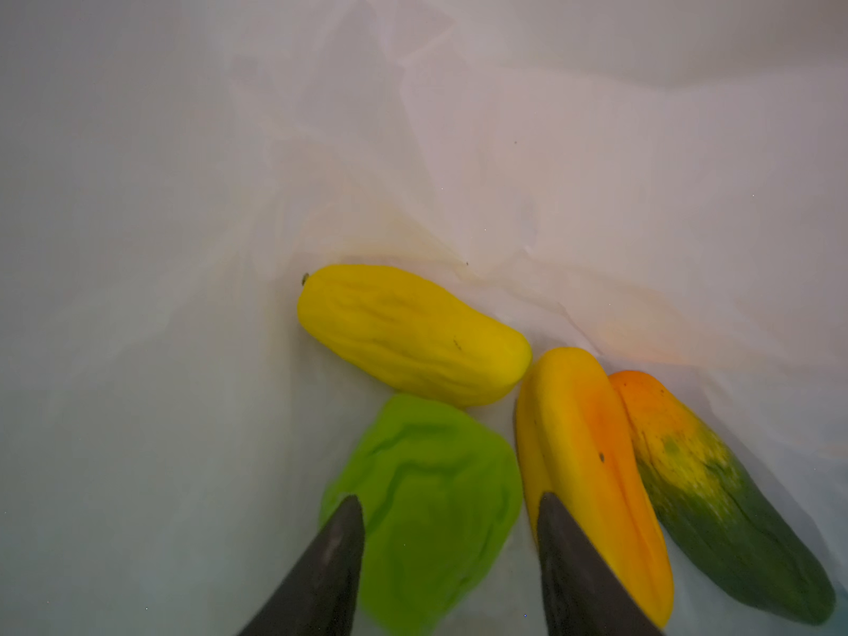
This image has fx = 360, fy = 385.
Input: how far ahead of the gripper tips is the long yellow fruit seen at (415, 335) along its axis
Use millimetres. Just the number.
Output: 94
